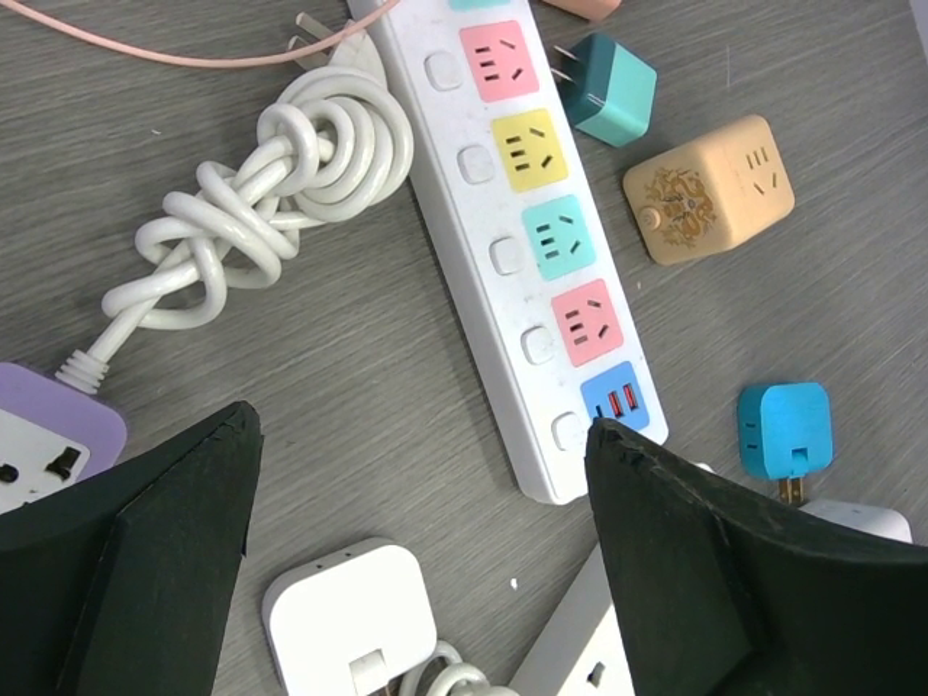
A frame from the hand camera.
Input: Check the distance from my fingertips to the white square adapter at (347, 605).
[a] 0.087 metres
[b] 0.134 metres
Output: b
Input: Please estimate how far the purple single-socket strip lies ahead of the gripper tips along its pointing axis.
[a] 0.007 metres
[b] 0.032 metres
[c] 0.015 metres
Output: b
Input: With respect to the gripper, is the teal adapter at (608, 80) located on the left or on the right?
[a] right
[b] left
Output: a
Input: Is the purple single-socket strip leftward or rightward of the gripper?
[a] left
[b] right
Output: a
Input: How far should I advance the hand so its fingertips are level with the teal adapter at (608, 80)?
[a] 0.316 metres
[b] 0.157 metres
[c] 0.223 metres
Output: c
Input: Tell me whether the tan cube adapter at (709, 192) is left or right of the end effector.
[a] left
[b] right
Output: b
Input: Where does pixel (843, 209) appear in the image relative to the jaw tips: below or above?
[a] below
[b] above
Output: b
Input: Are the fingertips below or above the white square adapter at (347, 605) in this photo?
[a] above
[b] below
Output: a
